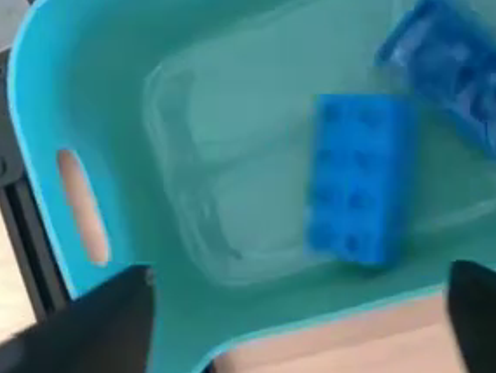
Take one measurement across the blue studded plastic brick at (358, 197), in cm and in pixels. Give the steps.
Real size ≈ 6.5 cm
Endpoints: (353, 262), (368, 95)
Apparent size = √((368 − 353)² + (262 − 95)²) = 168 px
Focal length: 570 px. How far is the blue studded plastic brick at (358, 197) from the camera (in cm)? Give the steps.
Distance = focal length × real size / apparent size = 570 × 6.5 / 168 = 22.1 cm
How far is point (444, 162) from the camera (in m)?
0.24
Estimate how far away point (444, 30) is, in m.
0.22
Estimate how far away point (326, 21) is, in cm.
24.5
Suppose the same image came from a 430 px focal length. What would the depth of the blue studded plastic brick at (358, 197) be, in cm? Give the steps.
Distance = focal length × real size / apparent size = 430 × 6.5 / 168 = 16.6 cm
